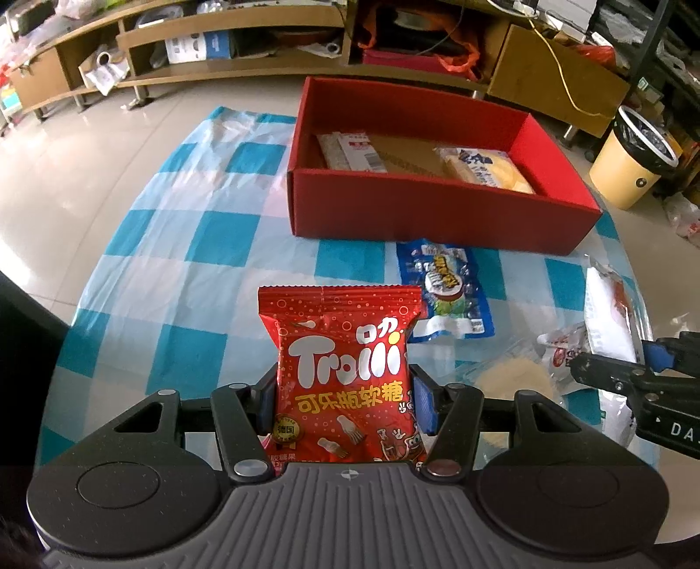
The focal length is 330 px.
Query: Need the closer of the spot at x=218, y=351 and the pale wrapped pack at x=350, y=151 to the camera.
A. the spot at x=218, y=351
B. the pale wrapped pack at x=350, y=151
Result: A
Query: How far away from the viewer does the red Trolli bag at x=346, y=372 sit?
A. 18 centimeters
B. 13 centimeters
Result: B
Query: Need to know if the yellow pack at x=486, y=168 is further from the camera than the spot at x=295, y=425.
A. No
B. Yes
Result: B
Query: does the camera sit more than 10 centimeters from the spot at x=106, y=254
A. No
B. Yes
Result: B
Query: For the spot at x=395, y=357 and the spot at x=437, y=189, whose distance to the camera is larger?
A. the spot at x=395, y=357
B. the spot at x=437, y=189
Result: B
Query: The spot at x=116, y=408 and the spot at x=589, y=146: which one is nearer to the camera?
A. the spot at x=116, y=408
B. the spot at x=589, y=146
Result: A
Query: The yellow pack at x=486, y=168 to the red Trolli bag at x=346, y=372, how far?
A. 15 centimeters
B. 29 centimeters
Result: B
